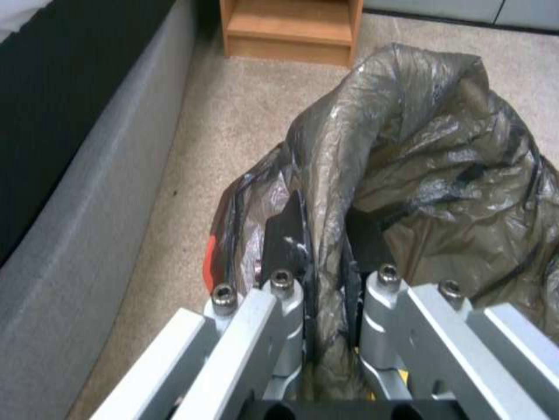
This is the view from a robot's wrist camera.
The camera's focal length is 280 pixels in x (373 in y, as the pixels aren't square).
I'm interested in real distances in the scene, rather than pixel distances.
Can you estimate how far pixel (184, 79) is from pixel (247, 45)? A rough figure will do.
About 22 cm
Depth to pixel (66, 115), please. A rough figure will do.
About 35 cm
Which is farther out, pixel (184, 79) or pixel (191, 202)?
Pixel (184, 79)
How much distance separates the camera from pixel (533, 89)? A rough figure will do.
About 86 cm
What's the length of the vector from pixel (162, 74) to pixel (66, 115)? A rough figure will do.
About 28 cm
